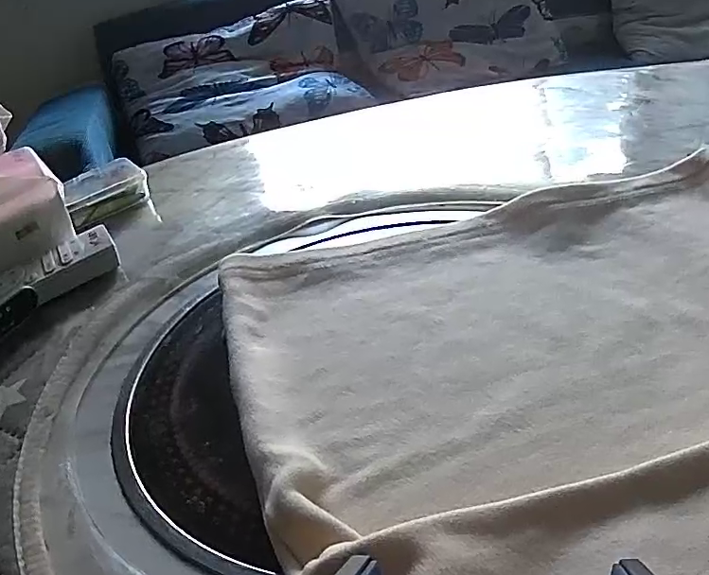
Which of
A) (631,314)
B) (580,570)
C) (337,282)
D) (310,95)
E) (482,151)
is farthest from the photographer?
(310,95)

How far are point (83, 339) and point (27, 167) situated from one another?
0.167 m

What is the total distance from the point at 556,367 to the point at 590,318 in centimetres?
3.7

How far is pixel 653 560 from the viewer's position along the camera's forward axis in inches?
6.28

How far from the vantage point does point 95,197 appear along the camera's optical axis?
1.534ft

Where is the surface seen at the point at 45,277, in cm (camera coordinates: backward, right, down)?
(-36.5, -17.3, -1.1)

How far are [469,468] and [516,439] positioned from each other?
0.78 inches

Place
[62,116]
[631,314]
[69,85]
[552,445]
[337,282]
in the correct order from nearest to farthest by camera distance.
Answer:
[552,445] → [631,314] → [337,282] → [62,116] → [69,85]

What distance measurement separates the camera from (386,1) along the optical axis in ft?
6.244

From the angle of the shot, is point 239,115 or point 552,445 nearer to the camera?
point 552,445

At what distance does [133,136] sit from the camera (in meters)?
1.713

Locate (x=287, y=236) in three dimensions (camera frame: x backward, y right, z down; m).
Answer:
(-0.390, -0.038, -0.028)

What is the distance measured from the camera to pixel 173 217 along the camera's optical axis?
447mm

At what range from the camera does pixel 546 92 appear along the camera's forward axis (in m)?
0.578

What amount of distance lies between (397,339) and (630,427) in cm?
10.2

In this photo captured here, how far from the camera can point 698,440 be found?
20.1cm

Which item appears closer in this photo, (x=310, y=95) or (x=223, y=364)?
(x=223, y=364)

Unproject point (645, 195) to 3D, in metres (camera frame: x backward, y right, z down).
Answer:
(-0.356, 0.154, -0.054)

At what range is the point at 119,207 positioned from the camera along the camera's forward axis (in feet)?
1.570

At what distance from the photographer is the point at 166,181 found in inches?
20.31

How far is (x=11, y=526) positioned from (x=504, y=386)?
0.190 meters

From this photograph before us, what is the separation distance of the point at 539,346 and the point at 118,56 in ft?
6.028

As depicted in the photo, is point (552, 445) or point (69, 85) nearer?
point (552, 445)
